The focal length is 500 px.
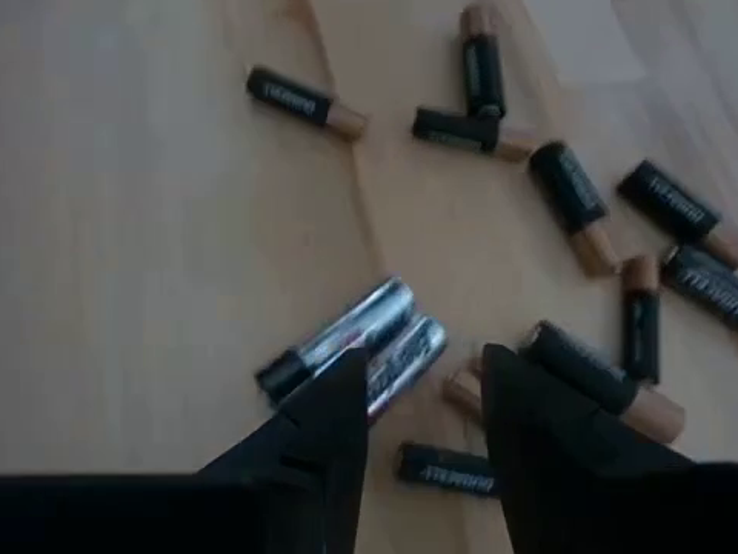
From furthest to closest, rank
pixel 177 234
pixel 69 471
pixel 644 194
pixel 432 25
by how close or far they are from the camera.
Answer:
1. pixel 432 25
2. pixel 644 194
3. pixel 177 234
4. pixel 69 471

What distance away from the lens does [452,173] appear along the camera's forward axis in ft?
0.58

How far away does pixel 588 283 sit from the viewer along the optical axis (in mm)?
168

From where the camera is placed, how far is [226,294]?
14.9 centimetres

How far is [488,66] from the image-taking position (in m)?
0.18

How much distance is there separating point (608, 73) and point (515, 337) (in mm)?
128

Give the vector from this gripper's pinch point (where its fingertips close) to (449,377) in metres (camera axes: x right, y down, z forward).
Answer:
(0.013, 0.010, 0.036)

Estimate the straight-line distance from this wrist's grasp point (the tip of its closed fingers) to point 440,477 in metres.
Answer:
0.04

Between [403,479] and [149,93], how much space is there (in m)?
0.15

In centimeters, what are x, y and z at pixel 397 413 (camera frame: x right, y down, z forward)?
(0.8, 3.9, 14.3)

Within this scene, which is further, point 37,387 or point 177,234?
point 177,234

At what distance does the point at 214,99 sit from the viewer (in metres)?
0.17

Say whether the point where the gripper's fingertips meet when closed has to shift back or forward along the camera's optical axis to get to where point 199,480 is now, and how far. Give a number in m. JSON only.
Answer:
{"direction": "back", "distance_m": 0.074}

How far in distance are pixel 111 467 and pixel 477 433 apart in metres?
0.10

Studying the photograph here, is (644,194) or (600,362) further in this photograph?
(644,194)

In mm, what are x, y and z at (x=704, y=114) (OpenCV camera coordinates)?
(141, -68, 207)

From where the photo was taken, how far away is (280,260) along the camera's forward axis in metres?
0.15

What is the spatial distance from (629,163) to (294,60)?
13.3 centimetres

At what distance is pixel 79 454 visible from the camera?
0.13 m

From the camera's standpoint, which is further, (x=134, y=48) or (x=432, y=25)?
(x=432, y=25)

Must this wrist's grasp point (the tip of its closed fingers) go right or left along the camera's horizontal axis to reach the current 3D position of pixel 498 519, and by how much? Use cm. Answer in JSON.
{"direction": "right", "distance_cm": 2.5}

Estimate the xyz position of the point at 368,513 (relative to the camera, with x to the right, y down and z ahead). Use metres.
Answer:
(0.000, 0.063, 0.132)

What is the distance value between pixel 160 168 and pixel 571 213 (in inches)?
5.34

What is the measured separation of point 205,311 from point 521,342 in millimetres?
97

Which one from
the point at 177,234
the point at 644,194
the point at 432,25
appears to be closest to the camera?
the point at 177,234

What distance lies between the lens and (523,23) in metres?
0.21

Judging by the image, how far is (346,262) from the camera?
15.8cm
